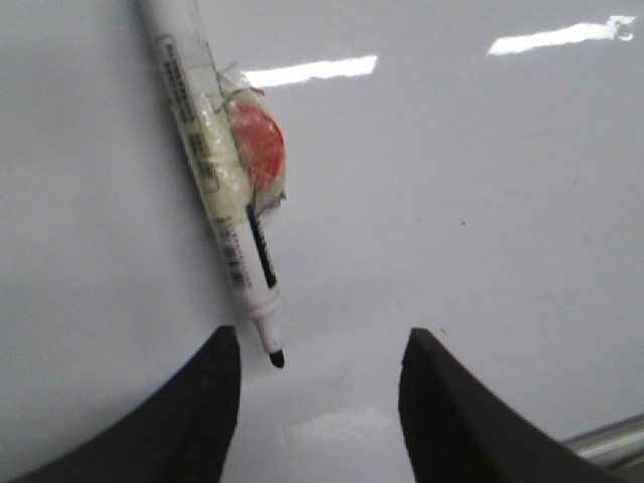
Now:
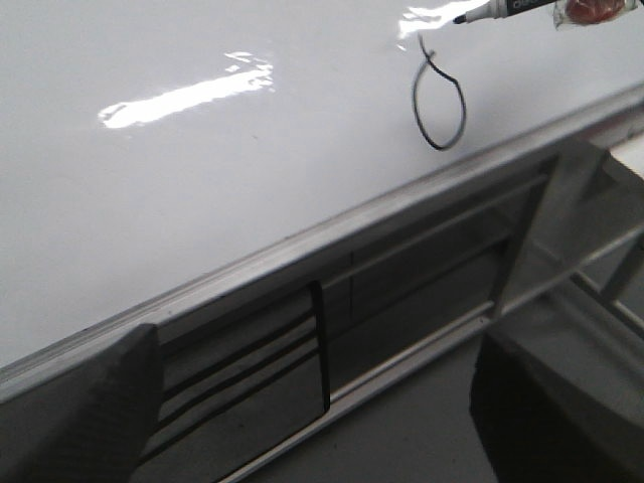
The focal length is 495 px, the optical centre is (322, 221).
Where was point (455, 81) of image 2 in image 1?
out of view
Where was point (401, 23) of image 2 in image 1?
out of view
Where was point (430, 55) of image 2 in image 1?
out of view
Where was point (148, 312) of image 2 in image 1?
out of view
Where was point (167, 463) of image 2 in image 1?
out of view
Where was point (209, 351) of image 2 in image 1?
out of view
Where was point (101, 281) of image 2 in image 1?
out of view
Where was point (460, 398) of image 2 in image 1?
out of view
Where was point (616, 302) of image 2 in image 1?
out of view
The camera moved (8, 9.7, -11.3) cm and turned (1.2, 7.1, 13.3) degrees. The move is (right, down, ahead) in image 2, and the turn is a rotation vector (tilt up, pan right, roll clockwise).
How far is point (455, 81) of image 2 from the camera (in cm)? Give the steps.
Match in image 1: out of view, so can't triangulate
Depth by eye ≈ 38.6 cm
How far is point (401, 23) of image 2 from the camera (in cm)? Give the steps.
Match in image 1: out of view, so can't triangulate
Depth by eye ≈ 36.0 cm
